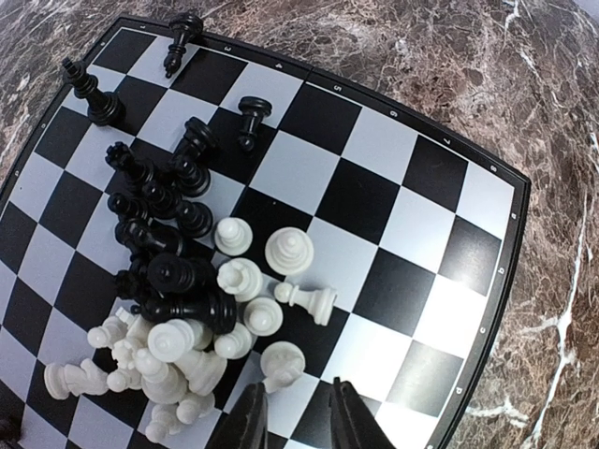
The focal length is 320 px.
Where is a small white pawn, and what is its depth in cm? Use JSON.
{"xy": [263, 315], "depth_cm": 12.2}
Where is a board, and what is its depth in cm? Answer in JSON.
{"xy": [413, 214], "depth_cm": 14.2}
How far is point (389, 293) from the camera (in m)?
0.134
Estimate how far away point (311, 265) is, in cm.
13.5
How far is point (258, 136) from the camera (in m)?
0.147
